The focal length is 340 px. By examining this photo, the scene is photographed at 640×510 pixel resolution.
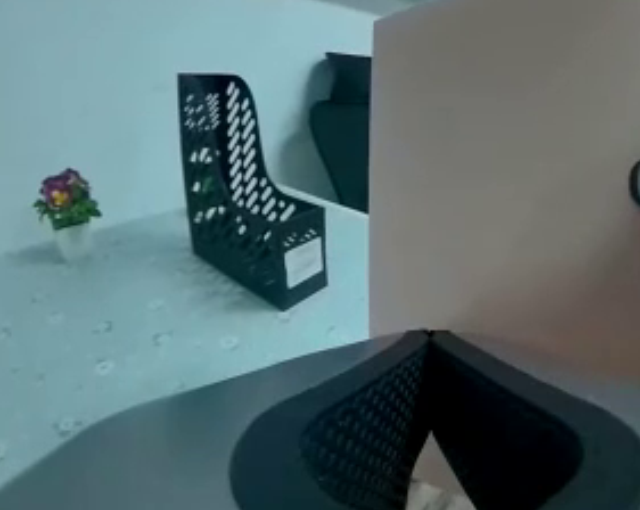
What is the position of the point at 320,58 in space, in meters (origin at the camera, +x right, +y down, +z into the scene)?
(-0.029, -0.641, 1.031)

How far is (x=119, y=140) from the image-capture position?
29.85 inches

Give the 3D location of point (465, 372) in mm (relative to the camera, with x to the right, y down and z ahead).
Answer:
(38, 34, 90)

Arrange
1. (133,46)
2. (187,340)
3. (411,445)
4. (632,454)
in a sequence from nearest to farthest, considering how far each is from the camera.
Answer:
1. (632,454)
2. (411,445)
3. (187,340)
4. (133,46)

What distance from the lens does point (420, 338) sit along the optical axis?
0.351 feet

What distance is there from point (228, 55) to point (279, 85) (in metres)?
0.18

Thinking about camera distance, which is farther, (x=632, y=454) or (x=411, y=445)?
(x=411, y=445)

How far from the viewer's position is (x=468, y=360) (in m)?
0.09

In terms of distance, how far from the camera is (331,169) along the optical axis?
3.389 ft

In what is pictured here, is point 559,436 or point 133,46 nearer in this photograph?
point 559,436

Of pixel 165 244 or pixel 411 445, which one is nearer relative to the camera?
pixel 411 445

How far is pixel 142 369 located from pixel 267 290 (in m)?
0.19

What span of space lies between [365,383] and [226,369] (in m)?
0.36

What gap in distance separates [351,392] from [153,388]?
14.69 inches

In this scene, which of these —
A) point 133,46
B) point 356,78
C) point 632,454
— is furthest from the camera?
point 356,78

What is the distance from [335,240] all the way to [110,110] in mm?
581

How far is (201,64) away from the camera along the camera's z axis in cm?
81.0

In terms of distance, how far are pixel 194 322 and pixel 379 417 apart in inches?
17.39

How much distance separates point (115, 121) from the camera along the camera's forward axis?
0.74m

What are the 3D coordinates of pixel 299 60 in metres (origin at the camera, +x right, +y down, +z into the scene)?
(-0.092, -0.598, 0.985)

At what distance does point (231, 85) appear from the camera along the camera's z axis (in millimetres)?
562

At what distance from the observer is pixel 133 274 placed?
0.60 metres

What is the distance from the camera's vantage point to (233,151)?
0.61 m
